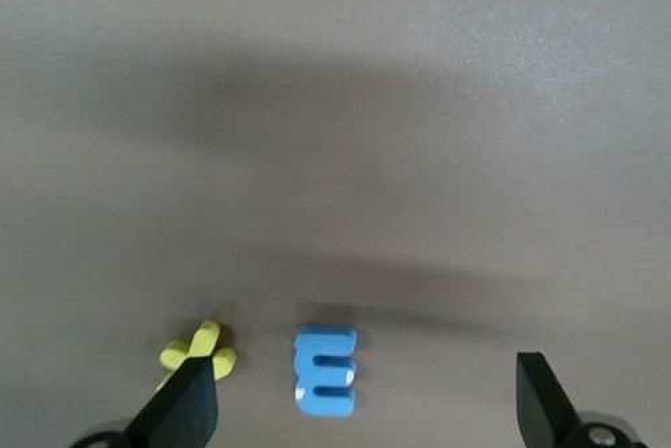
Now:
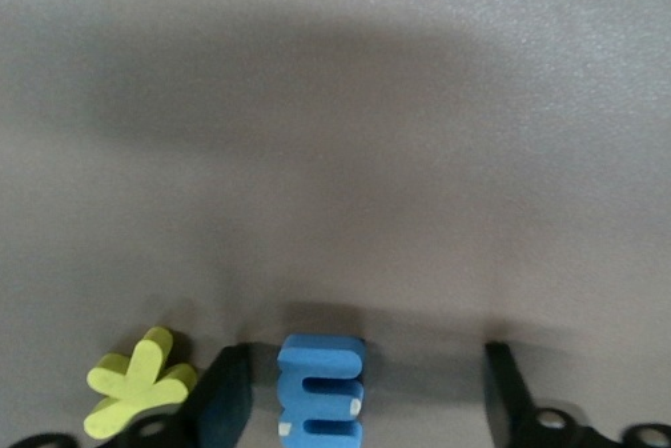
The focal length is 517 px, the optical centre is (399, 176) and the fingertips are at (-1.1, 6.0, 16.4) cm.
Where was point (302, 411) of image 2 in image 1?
[312, 379]
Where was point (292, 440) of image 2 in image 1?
[304, 402]
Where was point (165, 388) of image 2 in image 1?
[215, 364]
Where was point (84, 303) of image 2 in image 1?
[155, 304]
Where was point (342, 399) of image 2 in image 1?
[341, 371]
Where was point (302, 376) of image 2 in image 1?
[312, 354]
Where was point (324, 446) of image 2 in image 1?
[327, 406]
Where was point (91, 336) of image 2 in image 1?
[161, 327]
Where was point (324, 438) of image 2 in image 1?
[327, 400]
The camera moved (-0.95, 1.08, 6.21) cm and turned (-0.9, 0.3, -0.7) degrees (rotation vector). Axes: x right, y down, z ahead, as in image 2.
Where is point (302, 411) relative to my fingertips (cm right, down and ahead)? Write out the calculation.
In image 1: (312, 379)
Lens distortion: small
Corrected for the turn = (312, 379) rotated by (0.9, -0.3, 0.7) degrees = (307, 369)
Disparity in y = 369 - 411 = -42 px
Pixels from centre = 369 - 176 = 193 px
Depth = (focal length * move down - pixels from centre * move ahead) / disparity = (517 * 1.08 - 193 * 6.21) / (-42) = (558.36 - 1198.53) / (-42) = -640.17 / (-42) = 15.2 cm
Right of the camera = (x - centre x) * depth / focal length = (302 - 399) * 15.2 / 517 = -2.9 cm
Down from the camera = (y - centre y) * depth / focal length = (411 - 176) * 15.2 / 517 = 6.9 cm
Offset = (right, down, depth) - fingertips = (-2.9, 6.9, 15.2) - (-1.1, 6.0, 16.4) = (-1.8, 0.9, -1.2) cm
Is that point where the fingertips would close? yes
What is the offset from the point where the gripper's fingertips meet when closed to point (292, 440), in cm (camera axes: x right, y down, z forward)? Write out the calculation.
In image 1: (304, 402)
Lens distortion: small
Corrected for the turn = (304, 402) rotated by (0.9, -0.3, 0.7) degrees = (299, 391)
Disparity in y = 391 - 440 = -49 px
Pixels from centre = 391 - 176 = 215 px
Depth = (focal length * move down - pixels from centre * move ahead) / disparity = (517 * 1.08 - 215 * 6.21) / (-49) = (558.36 - 1335.15) / (-49) = -776.79 / (-49) = 15.9 cm
Right of the camera = (x - centre x) * depth / focal length = (292 - 399) * 15.9 / 517 = -3.3 cm
Down from the camera = (y - centre y) * depth / focal length = (440 - 176) * 15.9 / 517 = 8.1 cm
Offset = (right, down, depth) - fingertips = (-3.3, 8.1, 15.9) - (-1.1, 6.0, 16.4) = (-2.2, 2.1, -0.5) cm
Is that point where the fingertips would close? no
